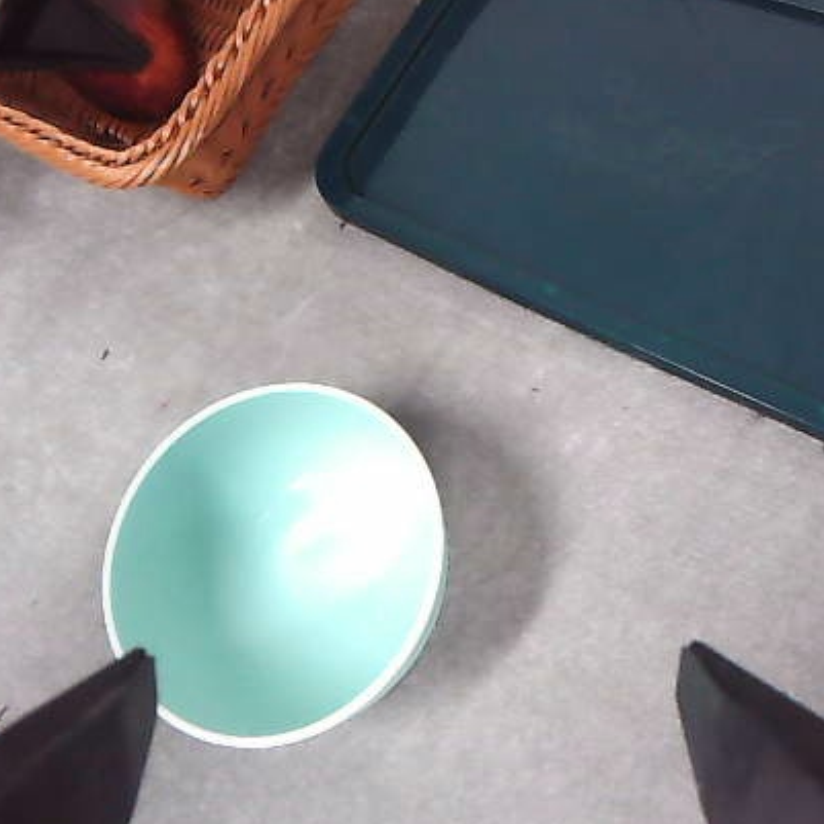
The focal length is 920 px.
- Give the lateral move that would center the gripper on the woven wicker basket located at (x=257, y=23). [centimetres]
= 6.4 to the left
- Break down the path from the hand to the dark teal tray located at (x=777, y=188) into its three gripper-frame parts. [centimetres]
= 13.4 to the right, 3.9 up and 25.4 forward
- What up/down adjustment of the end effector, in its own frame, centers it on the woven wicker basket? [centimetres]
= 9.8 up
